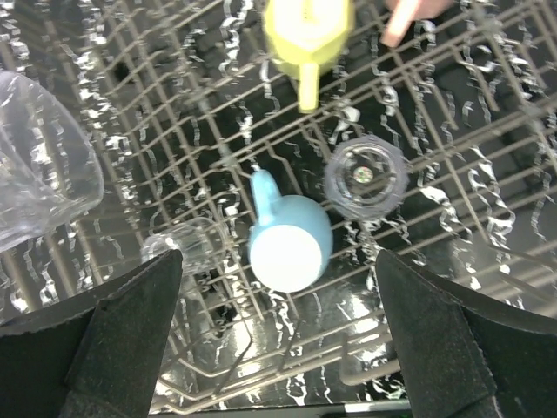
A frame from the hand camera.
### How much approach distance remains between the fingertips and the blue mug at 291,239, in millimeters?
Approx. 80 mm.

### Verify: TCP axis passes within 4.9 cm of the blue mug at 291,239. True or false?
False.

